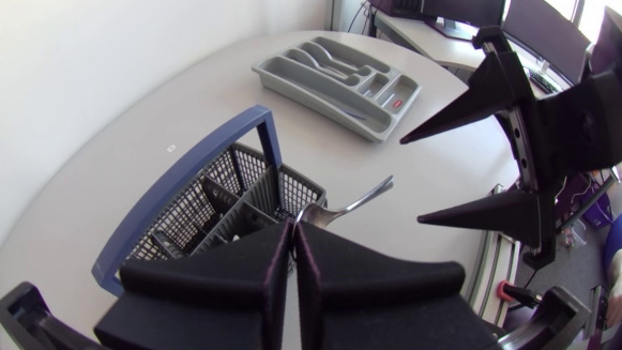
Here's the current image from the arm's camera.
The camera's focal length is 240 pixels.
Query: Camera distance of the spot at (468, 221)? Report lengths in m. Tell me briefly.
Result: 0.114m, roughly.
Query: Tell me the distance from the viewpoint to the spot at (397, 246). Report lengths in m. Tell me briefly.
Result: About 0.355m from the camera.
Query: From the camera's point of view, which is nearer: the spot at (448, 46) or the spot at (118, 137)? Answer in a sentence.
Result: The closer one is the spot at (118, 137).
Query: Which one's nearer, the spot at (394, 80) or the spot at (358, 8)? Tell me briefly.
Result: Closer: the spot at (394, 80)
Query: How far would I have to move to get from the spot at (358, 8) to the spot at (397, 246) in a straight line? Report lengths in m. Tell me briefly.
Result: About 1.449m apart.
Query: Checking: how far is the spot at (394, 80) from the spot at (118, 137)? Report lengths in m. Tell me briefly.
Result: Around 0.719m, point to point.
Query: Report the depth value at the spot at (212, 91). Report lengths in m. Tell me briefly.
Result: Approximately 0.567m.
Query: How far is it from the spot at (468, 221) over to the spot at (212, 91)? Report lengths in m. Tell me briefly.
Result: Close to 0.618m.
